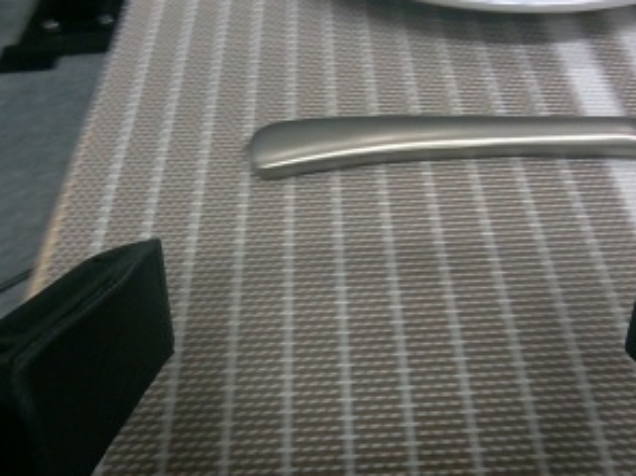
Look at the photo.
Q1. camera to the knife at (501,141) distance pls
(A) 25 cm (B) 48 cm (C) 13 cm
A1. C

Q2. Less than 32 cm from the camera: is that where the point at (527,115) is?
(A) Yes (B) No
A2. A

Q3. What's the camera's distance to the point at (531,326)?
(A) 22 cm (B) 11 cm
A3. B

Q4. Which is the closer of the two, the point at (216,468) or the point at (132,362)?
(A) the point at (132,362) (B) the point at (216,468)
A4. A

